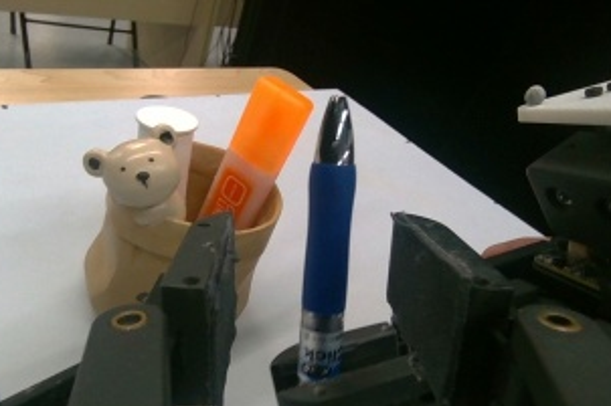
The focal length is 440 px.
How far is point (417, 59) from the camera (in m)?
1.021
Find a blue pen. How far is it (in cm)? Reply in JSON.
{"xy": [328, 233], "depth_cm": 9.6}
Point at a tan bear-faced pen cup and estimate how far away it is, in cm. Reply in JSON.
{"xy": [144, 251], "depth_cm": 18.2}
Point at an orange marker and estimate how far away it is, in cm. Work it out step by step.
Pixel: (255, 152)
Edge pixels: (232, 144), (283, 169)
Size in the image = √((283 − 232)² + (169 − 144)²) = 57 px
Physical size ≈ 2.6 cm
Distance from the camera = focal length × physical size ÷ size in the image = 440 × 2.6 ÷ 57 = 20.1 cm
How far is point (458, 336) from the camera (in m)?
0.076
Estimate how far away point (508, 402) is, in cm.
7.4
